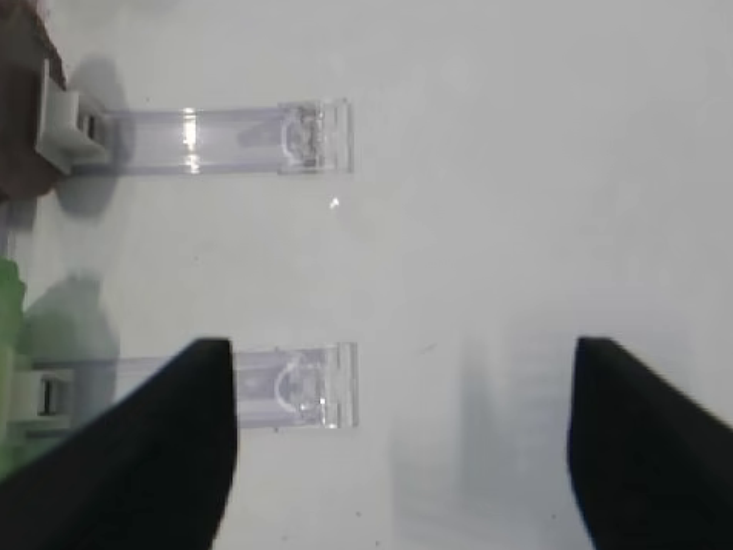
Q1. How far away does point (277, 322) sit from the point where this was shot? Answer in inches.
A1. 14.4 inches.

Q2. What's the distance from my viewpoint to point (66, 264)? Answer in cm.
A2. 37.5 centimeters.

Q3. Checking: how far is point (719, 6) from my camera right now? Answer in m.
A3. 0.398 meters.

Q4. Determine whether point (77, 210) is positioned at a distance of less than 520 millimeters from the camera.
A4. Yes.

